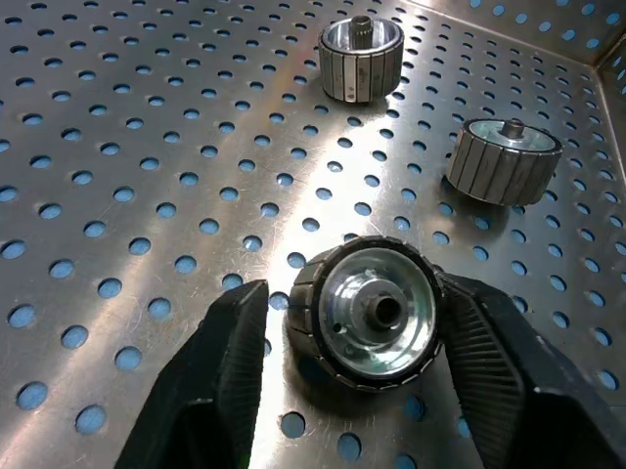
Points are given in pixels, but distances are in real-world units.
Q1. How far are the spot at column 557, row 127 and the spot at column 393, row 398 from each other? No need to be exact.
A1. 7 inches

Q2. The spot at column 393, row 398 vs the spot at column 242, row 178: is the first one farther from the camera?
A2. no

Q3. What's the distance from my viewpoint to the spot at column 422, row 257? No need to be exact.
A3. 4 inches

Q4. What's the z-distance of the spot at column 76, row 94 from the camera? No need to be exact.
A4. 6 inches

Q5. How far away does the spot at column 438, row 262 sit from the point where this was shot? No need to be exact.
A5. 5 inches

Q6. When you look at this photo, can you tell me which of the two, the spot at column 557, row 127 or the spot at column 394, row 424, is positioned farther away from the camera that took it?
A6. the spot at column 557, row 127

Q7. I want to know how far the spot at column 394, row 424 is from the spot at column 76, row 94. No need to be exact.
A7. 7 inches

